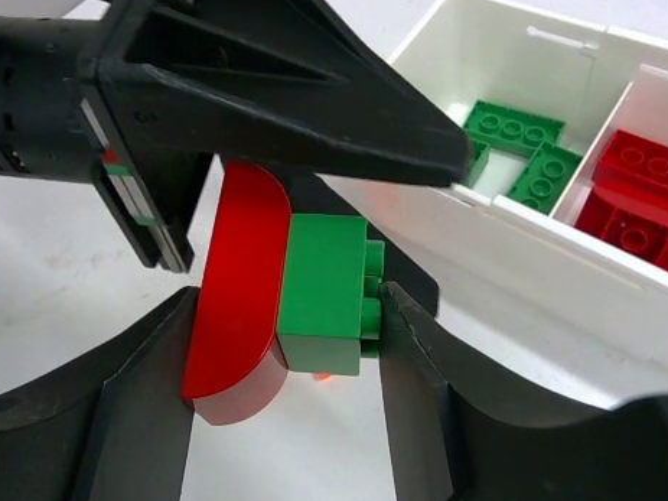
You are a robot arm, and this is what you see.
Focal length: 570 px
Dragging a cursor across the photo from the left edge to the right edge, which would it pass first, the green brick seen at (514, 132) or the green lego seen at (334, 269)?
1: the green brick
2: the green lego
2

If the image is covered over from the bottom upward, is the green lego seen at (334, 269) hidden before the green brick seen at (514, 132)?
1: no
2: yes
2

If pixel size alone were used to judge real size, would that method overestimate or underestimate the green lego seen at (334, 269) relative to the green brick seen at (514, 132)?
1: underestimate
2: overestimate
2

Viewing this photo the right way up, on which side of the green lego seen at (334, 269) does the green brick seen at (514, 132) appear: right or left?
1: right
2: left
1

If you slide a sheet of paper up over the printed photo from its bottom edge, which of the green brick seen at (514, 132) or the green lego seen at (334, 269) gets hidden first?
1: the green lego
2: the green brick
1

